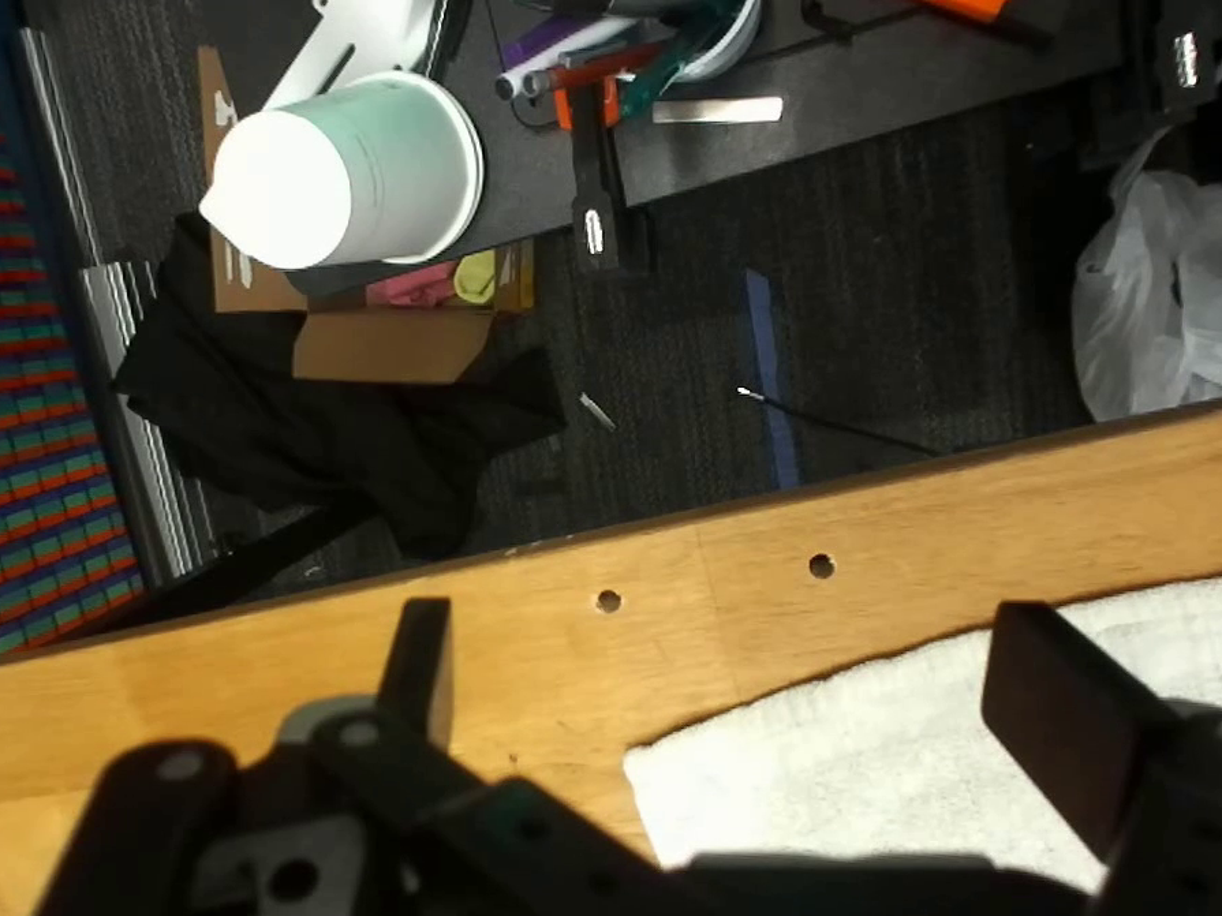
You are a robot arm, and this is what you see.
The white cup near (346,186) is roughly 71 mm across.
